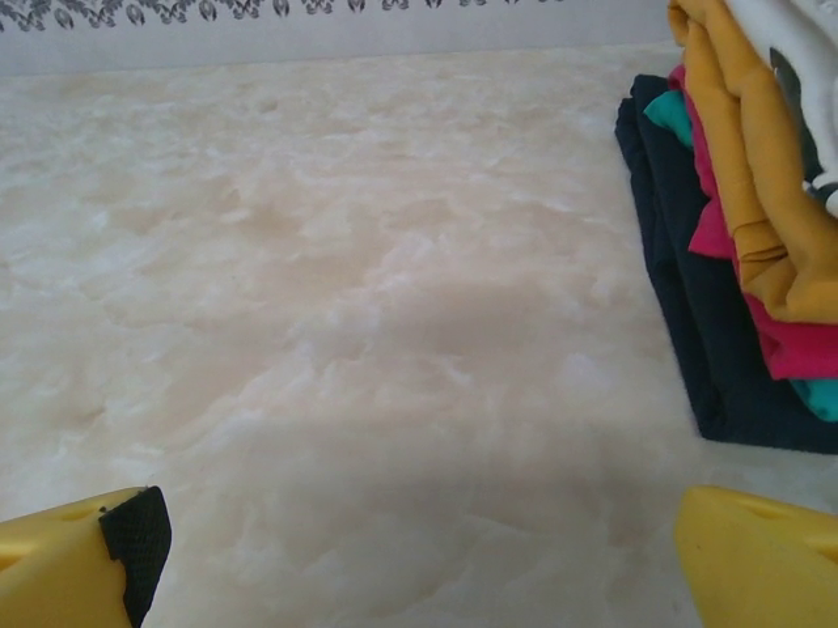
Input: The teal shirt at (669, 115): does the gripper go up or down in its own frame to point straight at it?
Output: up
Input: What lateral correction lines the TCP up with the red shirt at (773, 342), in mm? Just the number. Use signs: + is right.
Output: 110
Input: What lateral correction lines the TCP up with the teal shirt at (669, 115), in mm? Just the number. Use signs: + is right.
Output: 132
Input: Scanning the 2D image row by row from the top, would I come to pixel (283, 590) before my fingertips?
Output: no
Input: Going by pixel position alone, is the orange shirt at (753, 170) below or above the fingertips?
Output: above
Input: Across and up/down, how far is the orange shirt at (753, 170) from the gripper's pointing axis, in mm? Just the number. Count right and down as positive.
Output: (105, -45)
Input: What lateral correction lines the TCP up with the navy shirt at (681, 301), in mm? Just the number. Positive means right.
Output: 108
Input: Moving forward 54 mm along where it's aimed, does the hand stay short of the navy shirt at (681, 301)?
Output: yes
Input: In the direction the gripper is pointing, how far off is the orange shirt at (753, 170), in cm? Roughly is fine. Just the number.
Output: 10
